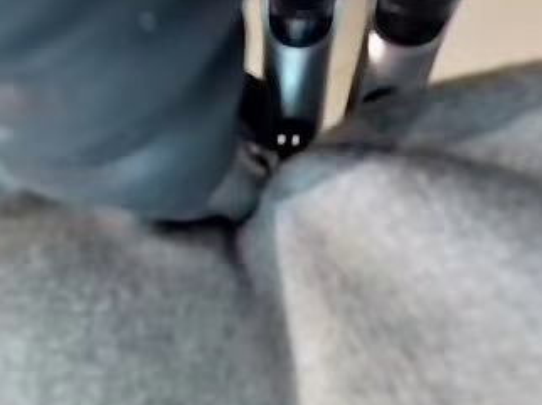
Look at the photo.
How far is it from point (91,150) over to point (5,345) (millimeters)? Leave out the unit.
37
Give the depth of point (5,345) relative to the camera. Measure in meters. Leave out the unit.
0.075
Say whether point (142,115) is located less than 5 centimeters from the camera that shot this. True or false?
False.
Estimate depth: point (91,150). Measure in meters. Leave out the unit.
0.064
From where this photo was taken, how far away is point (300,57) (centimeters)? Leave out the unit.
11.4
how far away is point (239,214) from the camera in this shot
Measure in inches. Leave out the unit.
3.8
